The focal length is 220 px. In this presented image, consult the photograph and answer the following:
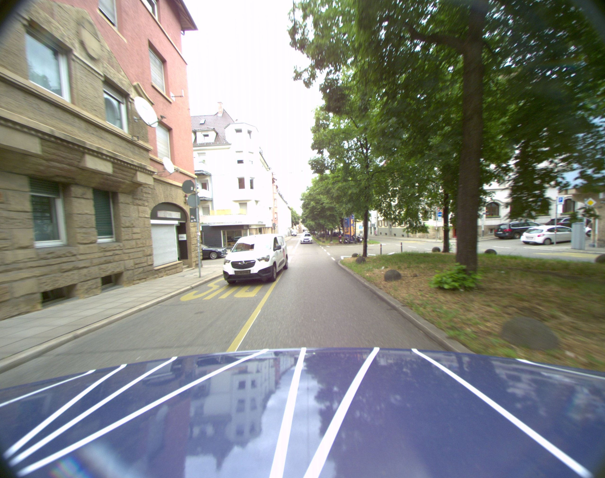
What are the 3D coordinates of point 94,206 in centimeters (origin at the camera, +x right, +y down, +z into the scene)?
(-664, -103, 694)

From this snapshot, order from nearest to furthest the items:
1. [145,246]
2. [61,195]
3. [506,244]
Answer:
1. [61,195]
2. [145,246]
3. [506,244]

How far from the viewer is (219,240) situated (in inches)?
1015

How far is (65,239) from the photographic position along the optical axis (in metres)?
5.99

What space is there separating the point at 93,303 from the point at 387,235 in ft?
162

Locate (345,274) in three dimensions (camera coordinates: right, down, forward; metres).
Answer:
(1.89, 1.58, 9.41)

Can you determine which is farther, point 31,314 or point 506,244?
point 506,244

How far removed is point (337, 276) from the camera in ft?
29.7

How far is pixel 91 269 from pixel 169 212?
4.59m

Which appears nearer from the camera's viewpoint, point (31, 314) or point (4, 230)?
point (4, 230)

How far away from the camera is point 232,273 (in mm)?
7221

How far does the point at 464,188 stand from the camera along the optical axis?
452cm

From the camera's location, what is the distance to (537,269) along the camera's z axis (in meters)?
6.64

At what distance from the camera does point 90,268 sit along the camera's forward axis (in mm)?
6449

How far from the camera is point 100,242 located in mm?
7107

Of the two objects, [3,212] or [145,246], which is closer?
[3,212]

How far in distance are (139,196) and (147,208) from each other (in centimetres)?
53

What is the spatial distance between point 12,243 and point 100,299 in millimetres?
2614

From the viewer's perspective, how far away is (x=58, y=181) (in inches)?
220

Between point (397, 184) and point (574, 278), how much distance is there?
636cm

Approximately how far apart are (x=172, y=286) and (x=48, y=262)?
3431 mm

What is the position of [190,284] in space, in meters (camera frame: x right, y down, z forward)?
(-4.39, 1.78, 8.52)

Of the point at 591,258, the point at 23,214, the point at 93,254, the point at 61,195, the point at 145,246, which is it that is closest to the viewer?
the point at 23,214
